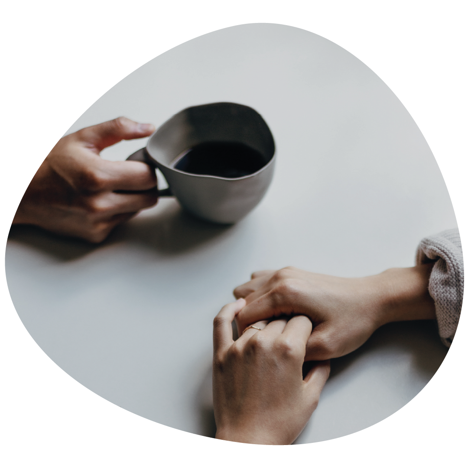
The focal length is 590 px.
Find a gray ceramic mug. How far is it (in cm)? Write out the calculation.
Pixel: (206, 186)
Edges: (157, 130), (266, 189)
Size in pixels = sqrt((266 - 157)^2 + (189 - 130)^2) = 124 px
Physical size ≈ 9.3 cm
Distance from the camera = focal length * physical size / size in pixels = 590 * 9.3 / 124 = 44.2 cm
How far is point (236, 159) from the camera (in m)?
0.458
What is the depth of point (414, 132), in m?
0.493
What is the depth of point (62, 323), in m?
0.411
